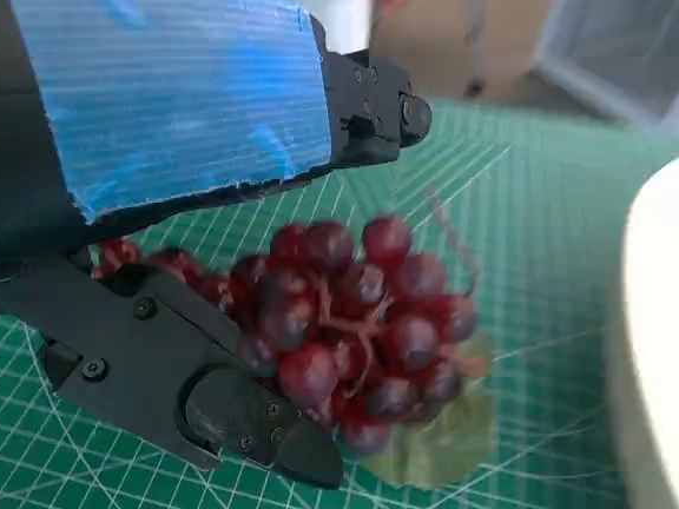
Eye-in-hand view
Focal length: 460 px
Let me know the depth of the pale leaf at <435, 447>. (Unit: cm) 14.5 centimetres
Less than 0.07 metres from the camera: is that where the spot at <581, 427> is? No
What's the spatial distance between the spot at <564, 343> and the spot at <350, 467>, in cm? 10.3 centimetres
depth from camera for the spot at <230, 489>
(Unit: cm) 14.9 centimetres
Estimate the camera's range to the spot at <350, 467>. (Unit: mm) 154 millimetres
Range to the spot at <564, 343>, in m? 0.191 metres
